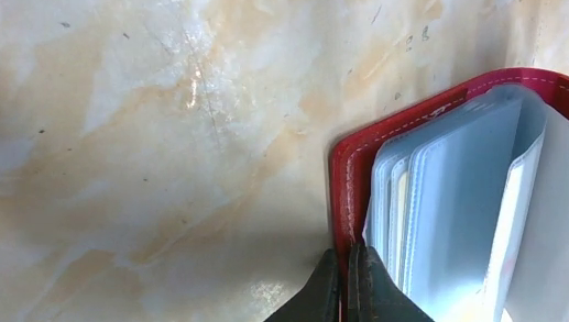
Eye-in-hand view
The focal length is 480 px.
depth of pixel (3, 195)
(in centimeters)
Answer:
approx. 8.8 cm
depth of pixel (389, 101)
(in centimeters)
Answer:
approx. 13.7 cm
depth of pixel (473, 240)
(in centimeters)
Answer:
approx. 16.7 cm
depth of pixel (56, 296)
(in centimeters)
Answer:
approx. 10.1 cm
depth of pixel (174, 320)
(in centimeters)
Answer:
approx. 12.2 cm
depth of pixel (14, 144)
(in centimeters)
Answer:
approx. 8.6 cm
